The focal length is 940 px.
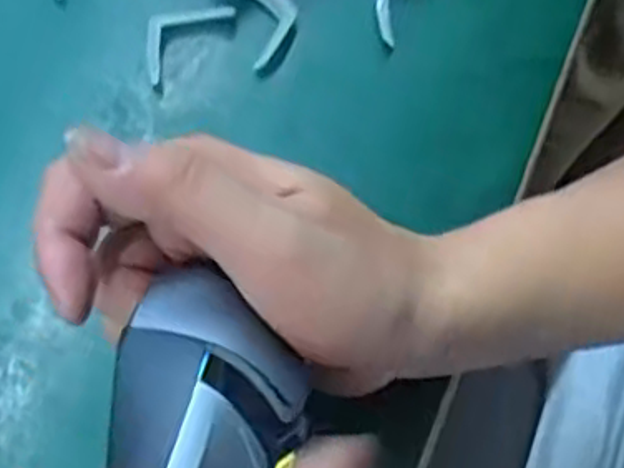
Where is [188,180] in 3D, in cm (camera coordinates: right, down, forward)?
(-3.3, -1.4, 25.0)

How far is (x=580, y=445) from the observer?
45.9 cm

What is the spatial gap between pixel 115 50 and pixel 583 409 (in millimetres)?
278

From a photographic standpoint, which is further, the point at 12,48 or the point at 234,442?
the point at 12,48

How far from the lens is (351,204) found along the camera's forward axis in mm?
285

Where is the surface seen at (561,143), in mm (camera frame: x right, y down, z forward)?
(219, -79, 830)

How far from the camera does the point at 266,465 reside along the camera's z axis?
25.1 cm

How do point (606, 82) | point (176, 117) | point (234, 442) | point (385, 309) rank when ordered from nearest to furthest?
point (234, 442)
point (385, 309)
point (176, 117)
point (606, 82)

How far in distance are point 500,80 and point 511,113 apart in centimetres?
1.5

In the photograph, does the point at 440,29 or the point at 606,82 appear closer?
the point at 440,29

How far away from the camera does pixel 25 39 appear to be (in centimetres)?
41.2

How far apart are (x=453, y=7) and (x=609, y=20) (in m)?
0.272

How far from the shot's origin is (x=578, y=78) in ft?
2.373

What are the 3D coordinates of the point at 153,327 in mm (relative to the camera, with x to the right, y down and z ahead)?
(-45, 27, 266)

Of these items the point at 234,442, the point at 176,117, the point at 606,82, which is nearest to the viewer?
the point at 234,442

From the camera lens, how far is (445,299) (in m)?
0.290

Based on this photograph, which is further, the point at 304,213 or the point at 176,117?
the point at 176,117

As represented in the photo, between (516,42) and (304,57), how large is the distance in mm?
94

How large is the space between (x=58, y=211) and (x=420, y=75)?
0.194 meters

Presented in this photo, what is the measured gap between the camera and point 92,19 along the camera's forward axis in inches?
16.05

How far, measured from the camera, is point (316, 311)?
0.873ft

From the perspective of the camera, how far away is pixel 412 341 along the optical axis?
0.289 m

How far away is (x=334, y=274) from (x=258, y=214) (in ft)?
0.089
